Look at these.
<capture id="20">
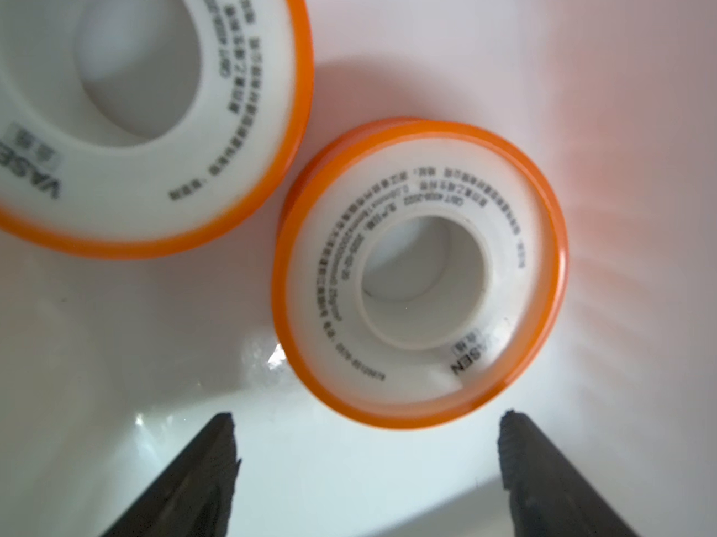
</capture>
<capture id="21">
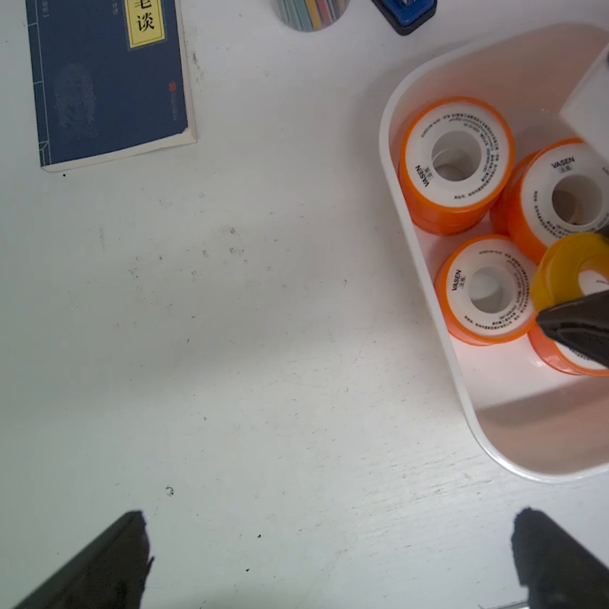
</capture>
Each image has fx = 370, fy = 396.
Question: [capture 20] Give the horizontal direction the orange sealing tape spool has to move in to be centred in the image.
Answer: left

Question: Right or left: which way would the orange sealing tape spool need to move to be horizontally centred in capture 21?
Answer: left

